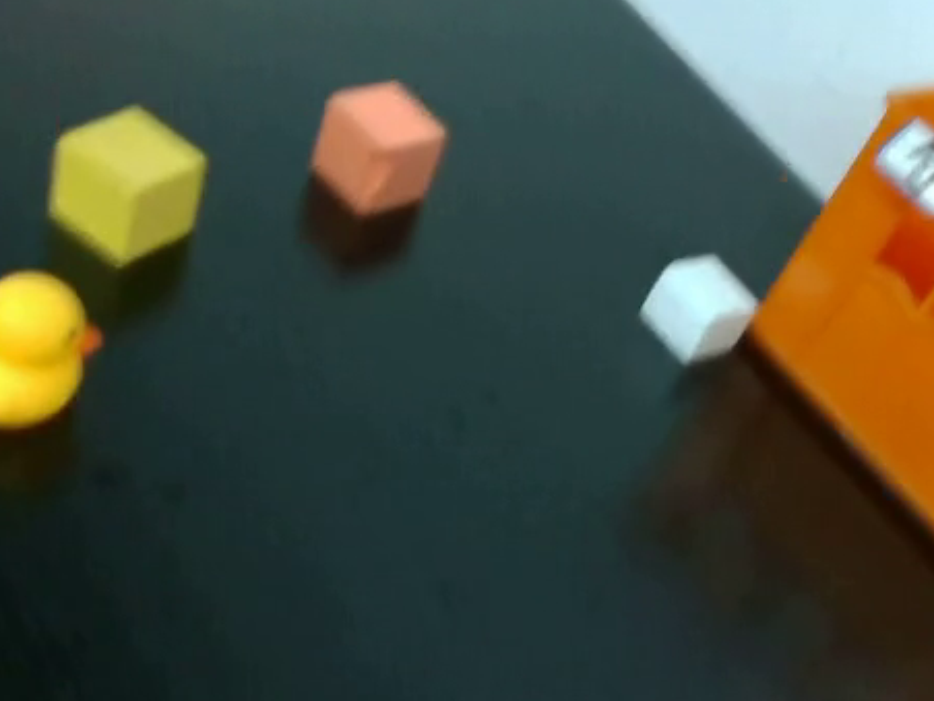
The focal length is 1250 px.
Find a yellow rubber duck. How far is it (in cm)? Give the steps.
Position in the image: (9, 348)
Endpoints: (13, 276), (13, 427)
Size in pixels = 427 − 276 = 151 px
Actual size ≈ 4.6 cm
Depth = focal length × actual size ÷ size in pixels = 1250 × 4.6 ÷ 151 = 38.1 cm
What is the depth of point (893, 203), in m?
0.513
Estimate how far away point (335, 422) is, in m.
0.445
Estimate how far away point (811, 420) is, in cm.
56.1
